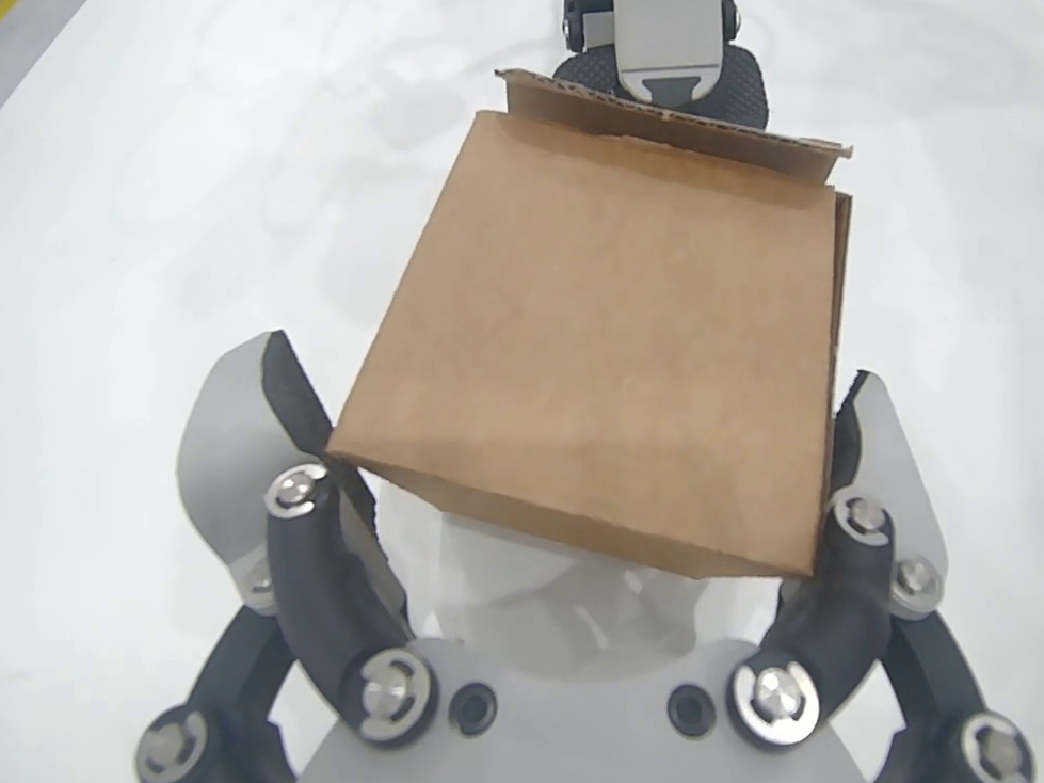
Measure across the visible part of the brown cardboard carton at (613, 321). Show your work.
True size ≈ 8.5 cm
Edges: (406, 269), (833, 378)
Size in the image = √((833 - 406)² + (378 - 269)²) = 441 px
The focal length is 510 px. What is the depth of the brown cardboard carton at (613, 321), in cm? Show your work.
Depth = focal length × true size / size in the image = 510 × 8.5 / 441 = 9.8 cm
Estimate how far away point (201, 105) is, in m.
0.231
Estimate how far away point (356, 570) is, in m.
0.075
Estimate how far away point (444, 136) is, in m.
0.226
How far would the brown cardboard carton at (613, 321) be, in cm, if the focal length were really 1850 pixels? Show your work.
Depth = focal length × true size / size in the image = 1850 × 8.5 / 441 = 35.7 cm
